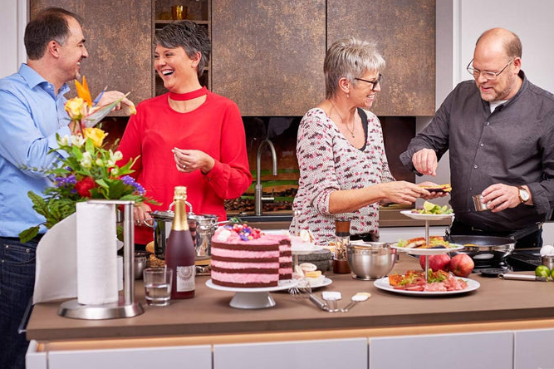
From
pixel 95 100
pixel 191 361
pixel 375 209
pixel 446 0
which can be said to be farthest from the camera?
pixel 446 0

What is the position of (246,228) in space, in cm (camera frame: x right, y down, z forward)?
(-8, 11, 190)

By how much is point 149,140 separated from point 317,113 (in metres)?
0.70

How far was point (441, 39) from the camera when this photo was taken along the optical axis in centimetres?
431

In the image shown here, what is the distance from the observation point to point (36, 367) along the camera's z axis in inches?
66.2

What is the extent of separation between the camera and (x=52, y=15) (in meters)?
2.75

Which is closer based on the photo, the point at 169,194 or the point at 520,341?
the point at 520,341

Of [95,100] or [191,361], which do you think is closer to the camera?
[191,361]

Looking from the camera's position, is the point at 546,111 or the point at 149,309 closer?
the point at 149,309

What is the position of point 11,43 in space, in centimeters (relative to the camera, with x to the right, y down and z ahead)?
(-139, -74, 381)

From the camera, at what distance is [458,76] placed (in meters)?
4.19

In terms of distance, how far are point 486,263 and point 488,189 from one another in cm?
31

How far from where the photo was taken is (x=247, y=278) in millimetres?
1828

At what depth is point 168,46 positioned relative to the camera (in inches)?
114

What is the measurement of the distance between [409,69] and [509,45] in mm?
1489

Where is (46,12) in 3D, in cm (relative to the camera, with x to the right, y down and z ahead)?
(-88, -65, 278)

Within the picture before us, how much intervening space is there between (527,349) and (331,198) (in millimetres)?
937

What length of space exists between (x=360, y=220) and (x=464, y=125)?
68cm

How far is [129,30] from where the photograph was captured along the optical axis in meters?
4.11

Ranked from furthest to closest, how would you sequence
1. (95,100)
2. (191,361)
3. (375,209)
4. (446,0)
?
(446,0), (375,209), (95,100), (191,361)

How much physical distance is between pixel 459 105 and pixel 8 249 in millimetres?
1945

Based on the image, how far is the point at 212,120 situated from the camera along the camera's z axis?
296cm

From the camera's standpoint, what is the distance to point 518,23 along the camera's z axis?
13.8 ft
